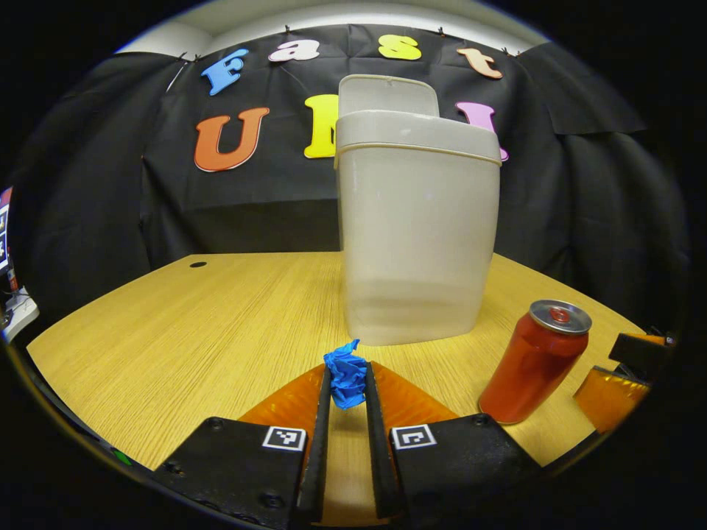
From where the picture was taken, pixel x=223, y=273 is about 49.7 centimetres away.
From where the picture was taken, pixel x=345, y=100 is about 31.3 centimetres away.
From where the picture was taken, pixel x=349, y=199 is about 20.8 centimetres away.
